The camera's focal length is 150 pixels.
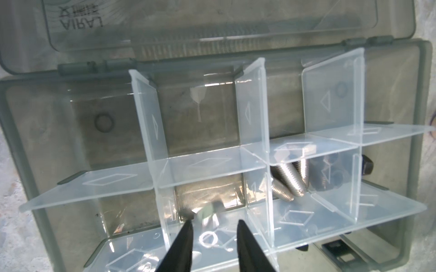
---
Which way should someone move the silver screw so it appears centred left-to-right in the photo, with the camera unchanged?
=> left
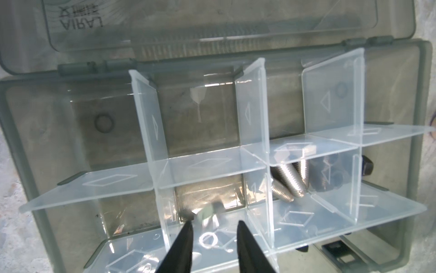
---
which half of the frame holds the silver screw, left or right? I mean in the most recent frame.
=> right
